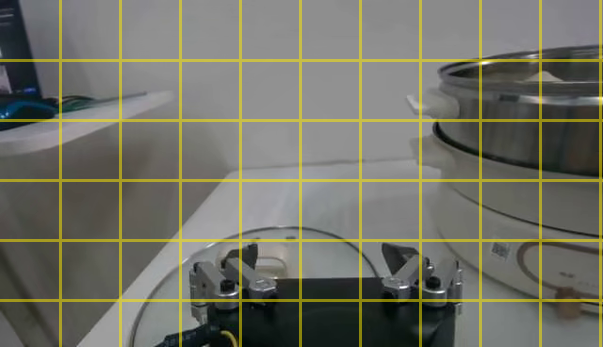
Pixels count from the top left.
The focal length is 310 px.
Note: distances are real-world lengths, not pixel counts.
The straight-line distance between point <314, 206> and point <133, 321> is 315 mm.
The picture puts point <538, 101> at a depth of 247 mm.
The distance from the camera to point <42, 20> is 679 mm.
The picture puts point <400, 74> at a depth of 634 mm.
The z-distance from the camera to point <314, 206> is 556 mm.
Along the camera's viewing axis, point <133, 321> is 359 mm out.
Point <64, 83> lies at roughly 731 mm from the camera.
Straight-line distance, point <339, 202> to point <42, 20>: 761 mm.
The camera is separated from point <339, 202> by 559 mm.
